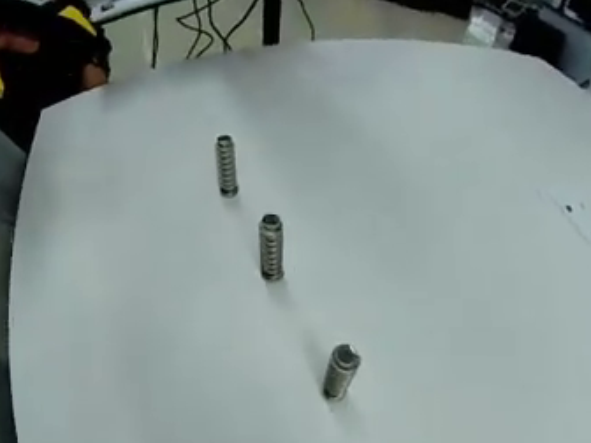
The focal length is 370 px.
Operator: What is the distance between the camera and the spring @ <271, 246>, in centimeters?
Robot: Close to 24 cm.
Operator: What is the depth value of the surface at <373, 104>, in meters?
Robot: Approximately 0.47 m.
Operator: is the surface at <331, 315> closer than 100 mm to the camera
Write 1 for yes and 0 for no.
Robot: 0
